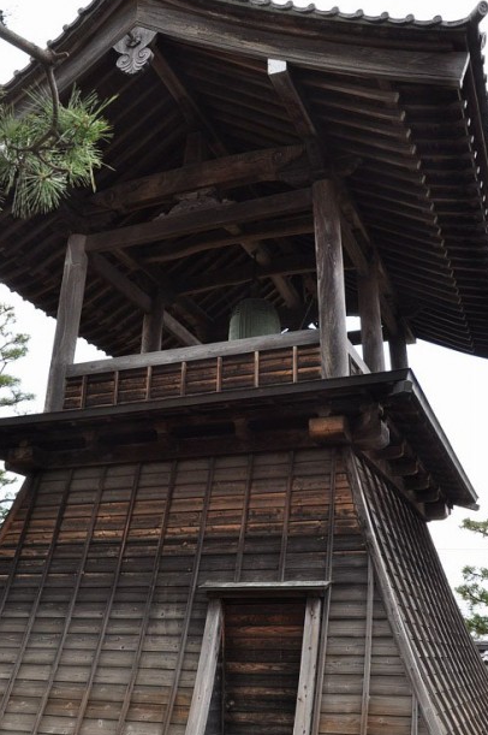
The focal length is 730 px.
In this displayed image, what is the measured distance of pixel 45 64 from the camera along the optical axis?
4265mm

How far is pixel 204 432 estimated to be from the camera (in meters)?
7.73

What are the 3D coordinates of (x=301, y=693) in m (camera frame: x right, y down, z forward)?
(0.45, 2.57, 5.63)

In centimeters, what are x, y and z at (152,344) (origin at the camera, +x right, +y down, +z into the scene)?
(-122, -30, 959)

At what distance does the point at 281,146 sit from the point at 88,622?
17.7 feet

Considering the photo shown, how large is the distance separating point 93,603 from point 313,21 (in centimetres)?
577

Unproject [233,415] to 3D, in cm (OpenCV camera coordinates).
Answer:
(-10, 48, 719)

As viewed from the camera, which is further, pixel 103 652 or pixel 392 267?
pixel 392 267

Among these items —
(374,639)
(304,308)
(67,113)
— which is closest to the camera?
(67,113)

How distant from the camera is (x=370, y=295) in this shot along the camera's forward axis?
29.5 feet

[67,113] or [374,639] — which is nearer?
[67,113]

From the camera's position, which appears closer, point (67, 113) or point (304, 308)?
point (67, 113)

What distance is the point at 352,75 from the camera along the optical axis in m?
6.51

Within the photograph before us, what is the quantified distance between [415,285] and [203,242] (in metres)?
2.89

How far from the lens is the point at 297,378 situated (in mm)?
7127

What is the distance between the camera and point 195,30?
7.31m

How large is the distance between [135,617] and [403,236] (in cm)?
514

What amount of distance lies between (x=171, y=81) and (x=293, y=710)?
6470 mm

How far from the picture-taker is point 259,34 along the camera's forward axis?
276 inches

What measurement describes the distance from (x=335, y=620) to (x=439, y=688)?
40.9 inches

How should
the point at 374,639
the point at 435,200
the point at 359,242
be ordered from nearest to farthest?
the point at 374,639 → the point at 435,200 → the point at 359,242

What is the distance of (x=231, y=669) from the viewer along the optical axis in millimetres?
6378

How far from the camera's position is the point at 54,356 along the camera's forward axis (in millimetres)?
8206
